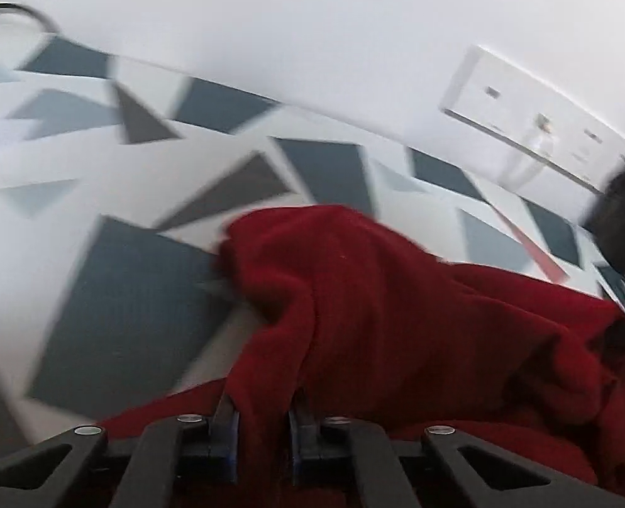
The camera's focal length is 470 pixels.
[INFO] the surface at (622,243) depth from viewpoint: 547 millimeters
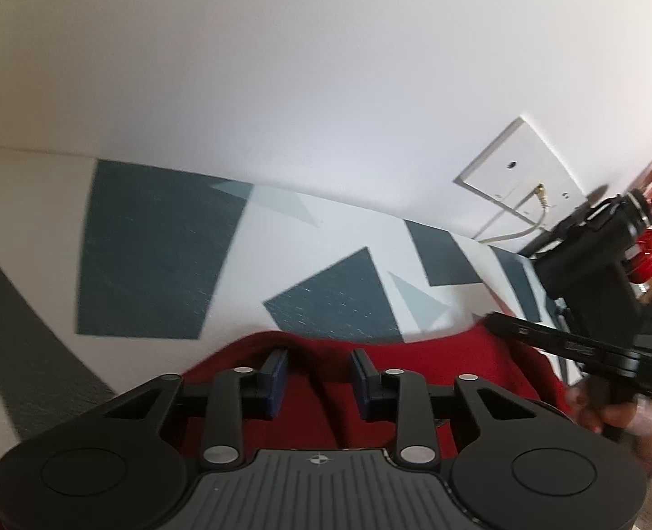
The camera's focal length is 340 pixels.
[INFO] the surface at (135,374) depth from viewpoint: 120 millimeters
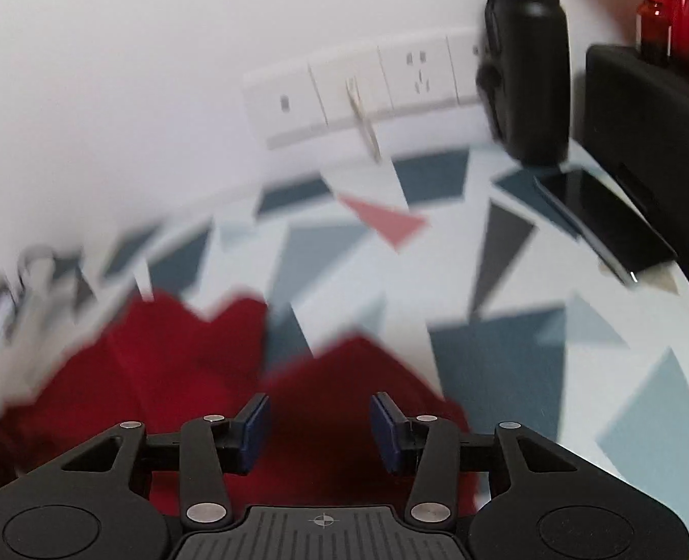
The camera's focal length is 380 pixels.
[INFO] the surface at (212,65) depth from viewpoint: 393 millimeters
